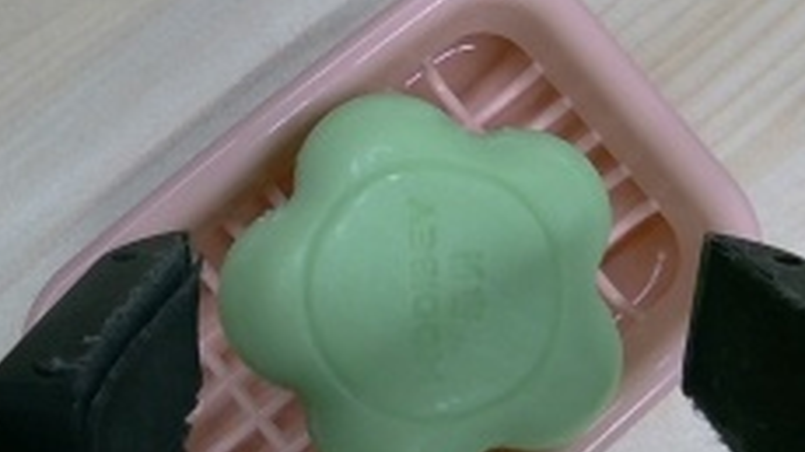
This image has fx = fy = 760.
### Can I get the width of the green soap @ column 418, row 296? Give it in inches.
2.3 in

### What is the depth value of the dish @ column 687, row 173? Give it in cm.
13.9 cm from the camera.

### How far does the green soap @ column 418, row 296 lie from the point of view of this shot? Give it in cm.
11.3 cm.

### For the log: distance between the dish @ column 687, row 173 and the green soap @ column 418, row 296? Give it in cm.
I get 6.1 cm.

